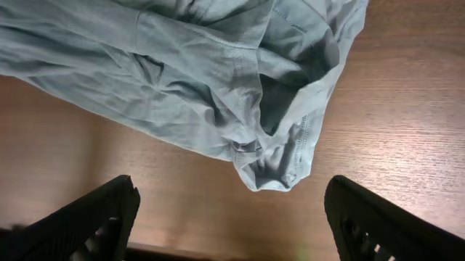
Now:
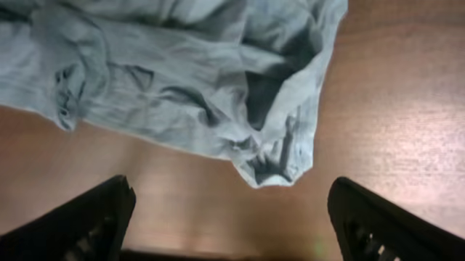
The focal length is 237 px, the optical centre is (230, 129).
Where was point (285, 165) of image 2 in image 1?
[284, 171]
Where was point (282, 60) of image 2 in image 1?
[297, 68]
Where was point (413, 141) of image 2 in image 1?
[407, 159]
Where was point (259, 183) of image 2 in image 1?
[258, 186]
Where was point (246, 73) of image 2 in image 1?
[260, 77]
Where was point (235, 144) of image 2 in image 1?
[240, 146]
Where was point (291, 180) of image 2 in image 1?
[288, 187]
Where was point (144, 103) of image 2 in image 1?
[147, 95]
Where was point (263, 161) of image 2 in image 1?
[262, 165]
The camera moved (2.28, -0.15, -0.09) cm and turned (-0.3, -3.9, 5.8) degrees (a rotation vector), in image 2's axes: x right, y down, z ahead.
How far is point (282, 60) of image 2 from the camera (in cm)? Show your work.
Same point in image 1: (297, 68)
Lens distortion: small
Without the rotation = (297, 68) rotated by (0.3, 3.9, -5.8) degrees = (308, 58)
Parallax in x = 308 - 282 = 26 px
Pixels from centre = 308 - 230 = 78 px
Depth = (focal length × move right - pixels from centre × move ahead) / parallax = (237 × 2.28 - 78 × (-0.09)) / 26 = (540.36 - (-7.02)) / 26 = 547.38 / 26 = 21.1 cm
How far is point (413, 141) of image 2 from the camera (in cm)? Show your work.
Same point in image 1: (407, 159)
Lens distortion: small
Without the rotation = (407, 159) rotated by (0.3, 3.9, -5.8) degrees = (436, 140)
Parallax in x = 436 - 413 = 23 px
Pixels from centre = 436 - 230 = 206 px
Depth = (focal length × move right - pixels from centre × move ahead) / parallax = (237 × 2.28 - 206 × (-0.09)) / 23 = (540.36 - (-18.54)) / 23 = 558.9 / 23 = 24.3 cm
